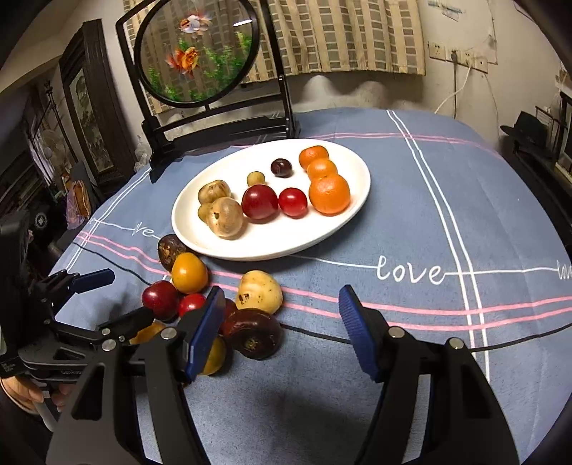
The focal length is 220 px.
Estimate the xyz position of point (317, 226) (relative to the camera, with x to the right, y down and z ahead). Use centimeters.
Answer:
(3.6, -0.7, 22.8)

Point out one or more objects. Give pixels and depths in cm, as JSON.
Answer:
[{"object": "white plate", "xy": [322, 236], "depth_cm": 18.1}, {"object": "pale fruit", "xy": [259, 292], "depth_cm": 16.0}, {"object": "dark fruit", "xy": [252, 333], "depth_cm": 13.5}, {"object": "black stand", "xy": [200, 54], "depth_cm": 30.5}]

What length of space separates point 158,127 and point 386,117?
1.774ft

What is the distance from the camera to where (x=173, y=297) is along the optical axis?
182 millimetres

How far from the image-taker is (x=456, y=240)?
6.71 inches

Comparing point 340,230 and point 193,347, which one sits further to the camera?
point 340,230

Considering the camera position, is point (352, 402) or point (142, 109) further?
point (142, 109)

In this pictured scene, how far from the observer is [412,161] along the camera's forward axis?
27.3 cm

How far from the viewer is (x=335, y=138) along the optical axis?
373mm

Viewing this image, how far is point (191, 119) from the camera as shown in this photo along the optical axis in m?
0.412

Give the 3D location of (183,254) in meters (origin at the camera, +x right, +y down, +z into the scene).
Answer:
(-0.100, 0.021, 0.203)

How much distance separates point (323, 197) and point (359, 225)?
0.159 ft

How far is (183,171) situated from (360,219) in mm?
372

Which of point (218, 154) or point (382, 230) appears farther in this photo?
point (218, 154)

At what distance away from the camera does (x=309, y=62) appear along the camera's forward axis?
75.3 centimetres

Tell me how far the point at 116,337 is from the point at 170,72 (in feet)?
1.616

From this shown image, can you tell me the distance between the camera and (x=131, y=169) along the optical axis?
4.000ft

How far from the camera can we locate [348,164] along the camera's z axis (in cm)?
27.5
